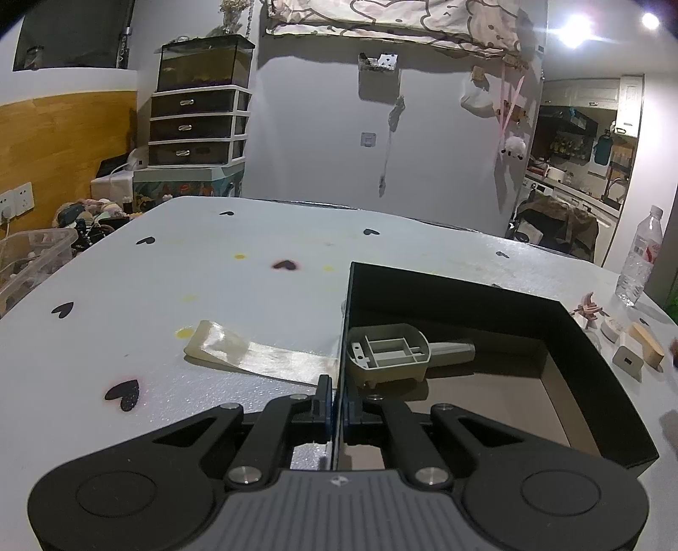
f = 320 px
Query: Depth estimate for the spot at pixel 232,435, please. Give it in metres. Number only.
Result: 0.079
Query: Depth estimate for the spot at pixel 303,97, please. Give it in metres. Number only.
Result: 0.995
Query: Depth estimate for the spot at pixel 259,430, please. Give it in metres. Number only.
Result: 0.078
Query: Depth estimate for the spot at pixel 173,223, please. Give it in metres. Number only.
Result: 0.458
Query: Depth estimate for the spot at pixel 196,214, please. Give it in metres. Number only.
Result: 0.503
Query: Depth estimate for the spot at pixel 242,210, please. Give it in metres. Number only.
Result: 0.538
